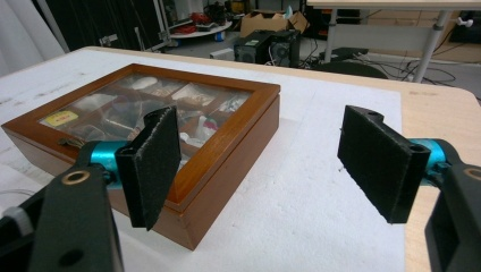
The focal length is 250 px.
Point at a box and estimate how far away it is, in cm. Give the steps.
Position in the image: (261, 19)
Endpoints: (242, 24), (305, 19)
Apparent size = √((305 − 242)² + (24 − 19)²) = 63 px
Physical size ≈ 67.5 cm
Distance from the camera = focal length × physical size / apparent size = 250 × 67.5 / 63 = 267.9 cm
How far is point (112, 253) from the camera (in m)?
0.05
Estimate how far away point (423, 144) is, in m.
0.08
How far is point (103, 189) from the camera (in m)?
0.06
